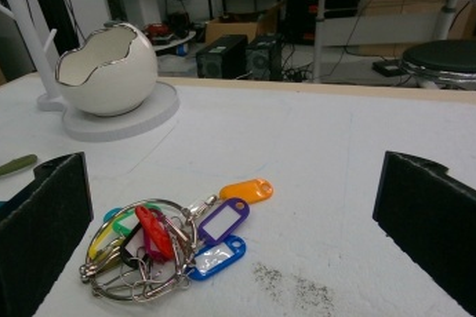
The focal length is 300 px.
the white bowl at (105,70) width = 0.124 m
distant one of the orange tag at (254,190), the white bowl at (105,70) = the white bowl
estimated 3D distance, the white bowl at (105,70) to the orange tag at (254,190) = 0.215 m
